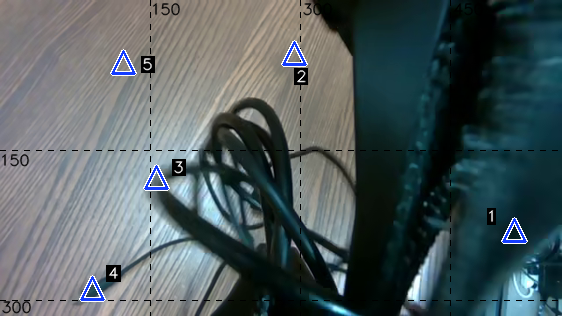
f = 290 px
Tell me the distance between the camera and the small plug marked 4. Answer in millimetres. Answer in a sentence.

It's 293 mm away.

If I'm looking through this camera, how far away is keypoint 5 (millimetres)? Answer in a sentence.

I'd say 372 mm.

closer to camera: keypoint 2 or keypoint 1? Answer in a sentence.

Keypoint 1 is closest.

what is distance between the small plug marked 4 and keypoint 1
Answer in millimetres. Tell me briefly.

Roughly 363 mm in a straight line.

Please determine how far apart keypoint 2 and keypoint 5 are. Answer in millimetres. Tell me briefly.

approx 233 mm

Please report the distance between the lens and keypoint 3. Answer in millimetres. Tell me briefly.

336 mm from the camera.

